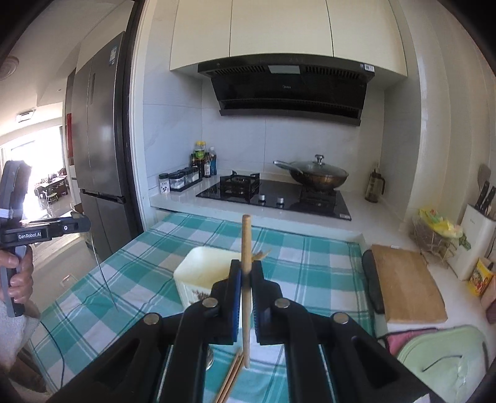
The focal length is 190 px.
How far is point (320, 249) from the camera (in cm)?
64.5
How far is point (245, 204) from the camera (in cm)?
86.9
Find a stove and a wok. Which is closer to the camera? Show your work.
Stove: pixel (248, 189), depth ≈ 99.6 cm
Wok: pixel (321, 177), depth ≈ 78.8 cm
Depths: 78.8 < 99.6
Closer to the camera: wok
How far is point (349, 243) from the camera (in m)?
0.661
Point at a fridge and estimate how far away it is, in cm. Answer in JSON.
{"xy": [99, 142], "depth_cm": 86.5}
